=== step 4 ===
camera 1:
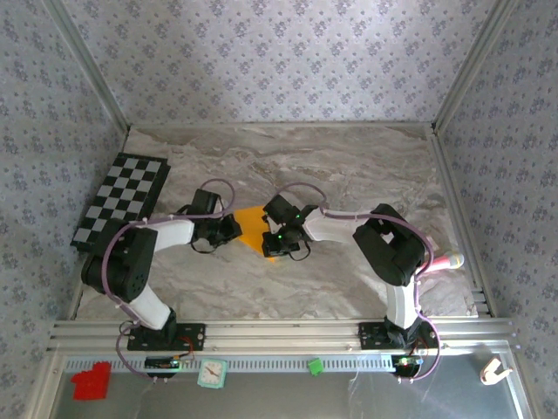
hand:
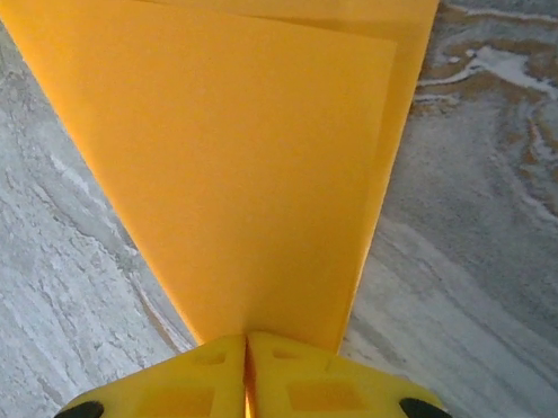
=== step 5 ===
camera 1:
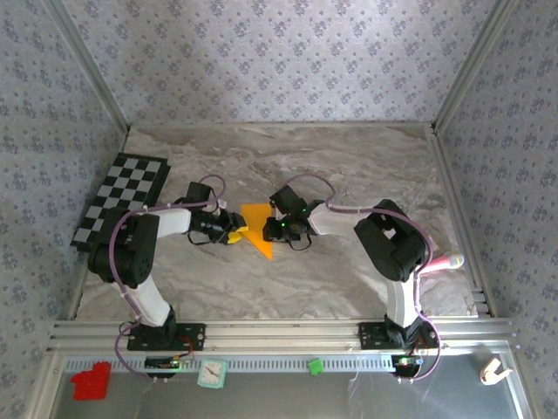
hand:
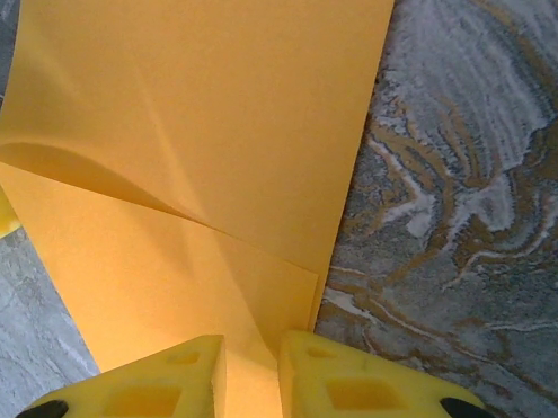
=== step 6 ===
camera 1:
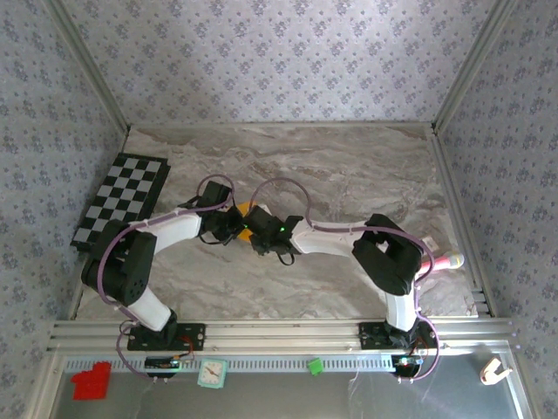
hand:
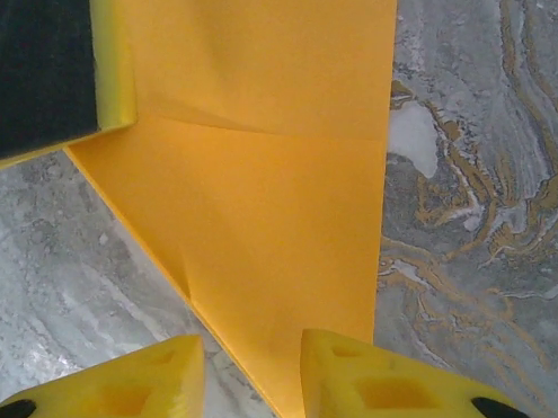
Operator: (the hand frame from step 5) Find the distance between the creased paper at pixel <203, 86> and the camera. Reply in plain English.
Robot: Maybe 91 mm.
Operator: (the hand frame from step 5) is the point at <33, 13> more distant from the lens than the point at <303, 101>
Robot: Yes.
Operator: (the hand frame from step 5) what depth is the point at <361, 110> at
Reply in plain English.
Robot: About 79 mm.
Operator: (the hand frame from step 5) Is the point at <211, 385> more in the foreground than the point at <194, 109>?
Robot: Yes.
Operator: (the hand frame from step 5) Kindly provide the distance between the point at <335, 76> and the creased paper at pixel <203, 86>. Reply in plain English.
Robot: Straight line: 29 mm.
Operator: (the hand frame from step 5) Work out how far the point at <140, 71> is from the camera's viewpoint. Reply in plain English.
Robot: I'd estimate 97 mm.
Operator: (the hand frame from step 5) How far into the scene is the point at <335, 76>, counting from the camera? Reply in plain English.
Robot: It's about 79 mm away.
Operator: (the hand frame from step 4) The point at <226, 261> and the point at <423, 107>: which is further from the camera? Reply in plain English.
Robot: I think the point at <226, 261>.
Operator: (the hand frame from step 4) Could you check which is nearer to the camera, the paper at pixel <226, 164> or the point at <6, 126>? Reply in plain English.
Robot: The paper at pixel <226, 164> is closer to the camera.
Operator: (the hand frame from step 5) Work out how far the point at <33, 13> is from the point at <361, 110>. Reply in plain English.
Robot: It comes to 92 mm.
